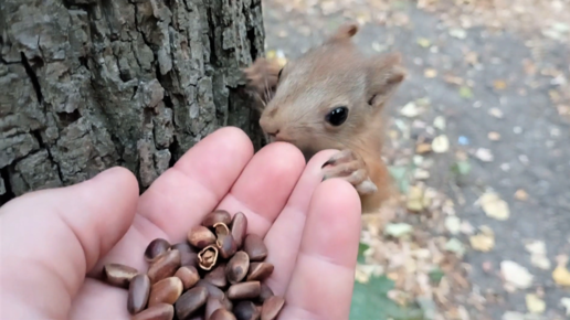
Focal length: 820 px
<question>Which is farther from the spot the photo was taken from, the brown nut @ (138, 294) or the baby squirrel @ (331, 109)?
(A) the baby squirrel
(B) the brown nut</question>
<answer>(A)</answer>
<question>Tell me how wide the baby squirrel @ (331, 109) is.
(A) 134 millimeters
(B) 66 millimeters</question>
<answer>(B)</answer>
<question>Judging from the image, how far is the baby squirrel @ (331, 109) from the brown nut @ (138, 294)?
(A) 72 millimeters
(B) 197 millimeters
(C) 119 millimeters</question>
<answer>(C)</answer>
